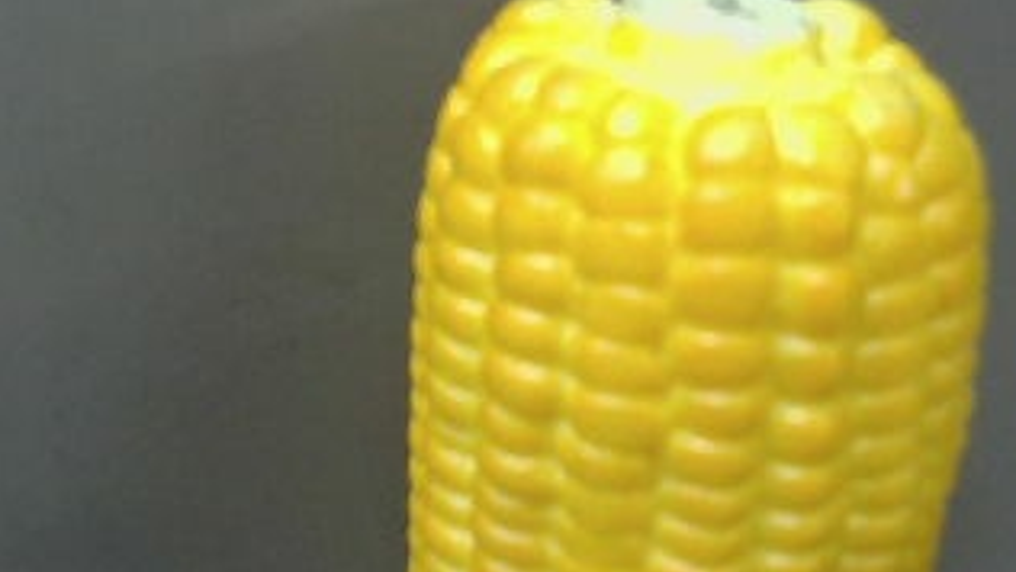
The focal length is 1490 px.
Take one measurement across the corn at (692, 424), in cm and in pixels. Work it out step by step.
Real span ≈ 4.9 cm
Endpoints: (414, 419), (964, 430)
Apparent span = √((964 - 414)² + (430 - 419)²) = 550 px
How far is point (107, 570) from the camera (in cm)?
16.9
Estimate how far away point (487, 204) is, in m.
0.127
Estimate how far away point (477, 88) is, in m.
0.131
